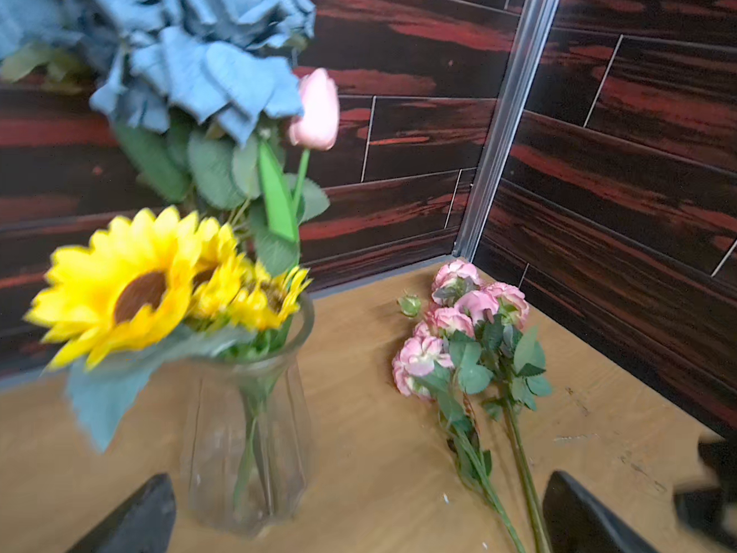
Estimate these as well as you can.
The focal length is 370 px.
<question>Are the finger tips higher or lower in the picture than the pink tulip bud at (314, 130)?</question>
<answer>lower</answer>
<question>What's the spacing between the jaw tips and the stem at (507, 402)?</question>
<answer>39.9 cm</answer>
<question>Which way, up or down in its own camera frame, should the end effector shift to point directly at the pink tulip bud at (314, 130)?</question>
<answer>up</answer>
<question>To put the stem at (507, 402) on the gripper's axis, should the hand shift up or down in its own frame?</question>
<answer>down</answer>
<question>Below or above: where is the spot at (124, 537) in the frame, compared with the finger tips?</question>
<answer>below</answer>
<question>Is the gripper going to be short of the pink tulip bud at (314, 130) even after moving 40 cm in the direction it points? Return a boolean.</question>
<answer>false</answer>
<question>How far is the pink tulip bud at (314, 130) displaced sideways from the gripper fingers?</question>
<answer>left: 2.2 cm</answer>
